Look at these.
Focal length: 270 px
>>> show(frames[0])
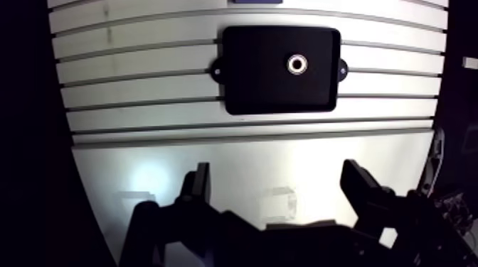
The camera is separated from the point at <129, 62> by 439 millimetres.
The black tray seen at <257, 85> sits 455 millimetres from the camera.
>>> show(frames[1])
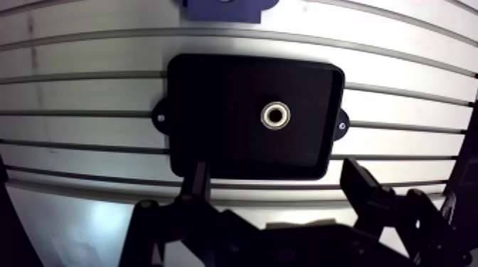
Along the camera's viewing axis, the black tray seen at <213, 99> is 308 millimetres out.
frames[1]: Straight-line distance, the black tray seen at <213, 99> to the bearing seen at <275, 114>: 73 millimetres.
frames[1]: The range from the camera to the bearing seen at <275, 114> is 314 millimetres.
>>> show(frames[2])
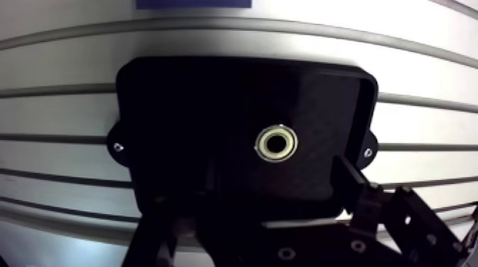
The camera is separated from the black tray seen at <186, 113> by 210 millimetres.
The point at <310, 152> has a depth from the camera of 227 millimetres.
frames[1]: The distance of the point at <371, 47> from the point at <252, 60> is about 155 millimetres.
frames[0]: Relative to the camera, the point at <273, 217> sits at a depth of 581 millimetres.
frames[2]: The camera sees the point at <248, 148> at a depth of 224 millimetres.
